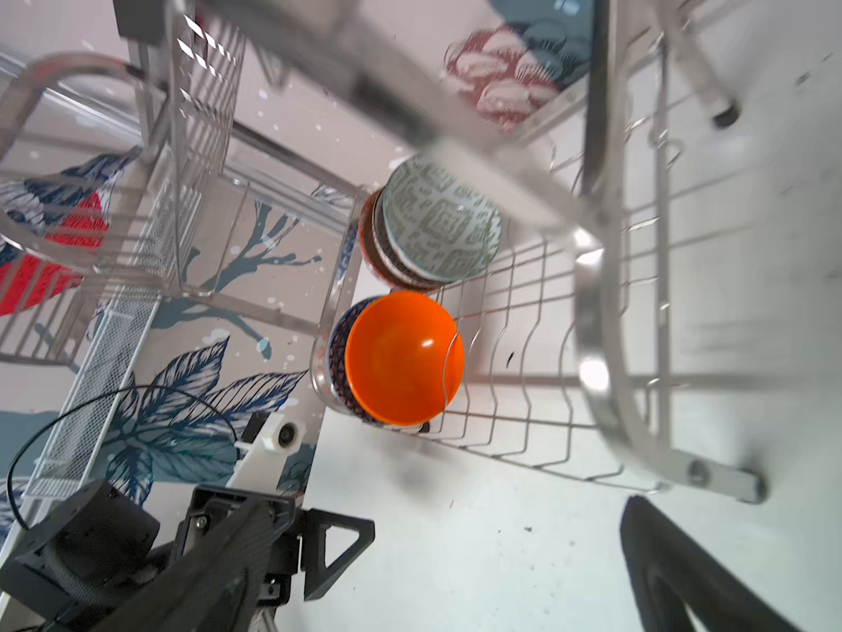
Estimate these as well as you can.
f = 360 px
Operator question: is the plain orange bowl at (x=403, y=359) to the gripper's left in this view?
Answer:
Yes
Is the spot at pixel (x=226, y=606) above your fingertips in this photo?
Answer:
No
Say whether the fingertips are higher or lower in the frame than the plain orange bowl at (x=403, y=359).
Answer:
Lower
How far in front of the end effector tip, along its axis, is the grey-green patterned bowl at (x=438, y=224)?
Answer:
About 31.4 cm
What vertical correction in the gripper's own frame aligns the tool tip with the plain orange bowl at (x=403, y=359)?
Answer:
10.6 cm down
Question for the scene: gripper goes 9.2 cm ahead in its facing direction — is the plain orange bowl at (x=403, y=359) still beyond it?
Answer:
Yes
